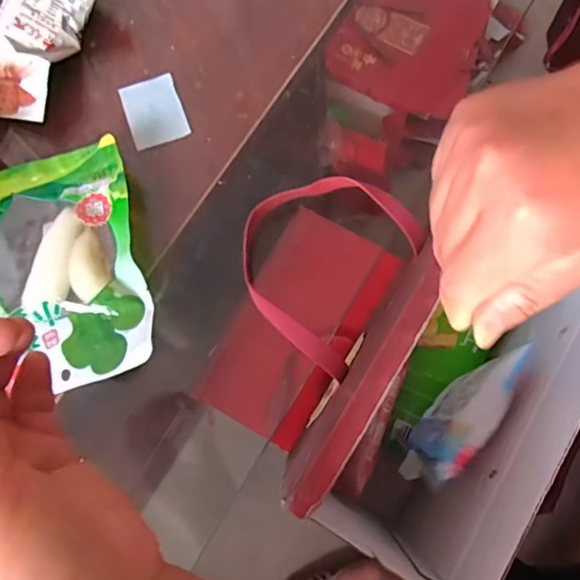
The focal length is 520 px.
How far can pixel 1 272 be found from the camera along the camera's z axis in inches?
14.20

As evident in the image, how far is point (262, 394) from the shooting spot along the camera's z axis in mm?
540

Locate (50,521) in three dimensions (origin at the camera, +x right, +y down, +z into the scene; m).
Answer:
(-0.076, 0.074, 0.169)

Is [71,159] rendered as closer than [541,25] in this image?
Yes

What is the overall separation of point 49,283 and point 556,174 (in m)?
0.303

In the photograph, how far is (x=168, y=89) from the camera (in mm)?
411

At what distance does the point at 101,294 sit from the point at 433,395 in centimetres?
28.1

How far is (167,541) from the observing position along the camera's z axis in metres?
0.390

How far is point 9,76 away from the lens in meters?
0.404

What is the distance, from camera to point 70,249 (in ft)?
1.169

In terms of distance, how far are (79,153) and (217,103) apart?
10.6 centimetres

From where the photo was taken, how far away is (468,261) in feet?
0.658

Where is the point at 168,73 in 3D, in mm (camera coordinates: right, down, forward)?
(-93, -168, 413)

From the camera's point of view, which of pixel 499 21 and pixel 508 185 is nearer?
pixel 508 185

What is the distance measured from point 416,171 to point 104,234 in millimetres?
655

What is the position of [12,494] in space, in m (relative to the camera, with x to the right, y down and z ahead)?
(-0.084, 0.062, 0.161)

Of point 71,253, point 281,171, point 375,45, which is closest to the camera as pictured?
point 71,253

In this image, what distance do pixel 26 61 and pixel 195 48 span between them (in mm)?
122

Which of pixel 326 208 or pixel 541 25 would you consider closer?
pixel 326 208

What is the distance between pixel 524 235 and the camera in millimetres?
183

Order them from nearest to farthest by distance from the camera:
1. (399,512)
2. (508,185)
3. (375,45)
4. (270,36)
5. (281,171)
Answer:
(508,185) → (270,36) → (399,512) → (281,171) → (375,45)

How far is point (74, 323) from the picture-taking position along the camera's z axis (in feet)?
1.122

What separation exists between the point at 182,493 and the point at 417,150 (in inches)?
26.73
